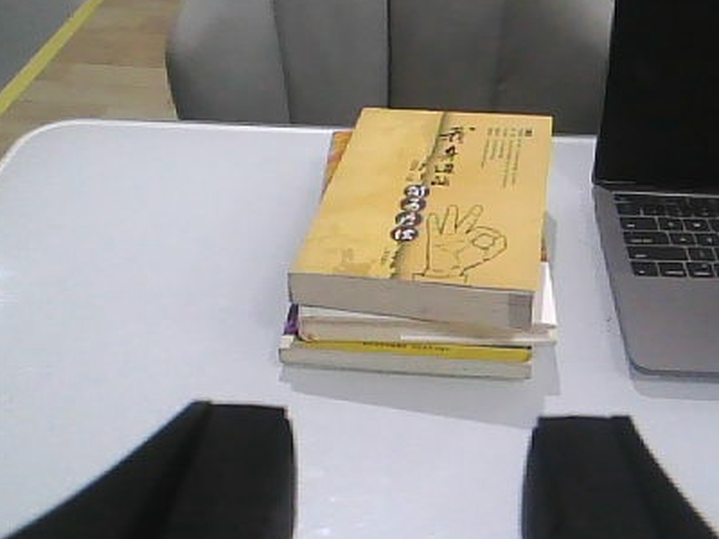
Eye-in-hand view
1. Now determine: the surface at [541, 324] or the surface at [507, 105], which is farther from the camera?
The surface at [507, 105].
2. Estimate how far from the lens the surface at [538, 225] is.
Around 53.8 cm.
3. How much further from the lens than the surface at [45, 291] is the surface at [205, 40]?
About 30.8 cm further away.
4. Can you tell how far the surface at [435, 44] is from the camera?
Around 102.0 cm.
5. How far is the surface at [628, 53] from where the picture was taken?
Roughly 63.2 cm.
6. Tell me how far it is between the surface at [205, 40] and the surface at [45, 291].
I'd say 39.9 cm.
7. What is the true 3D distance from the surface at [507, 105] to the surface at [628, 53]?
Roughly 39.2 cm.
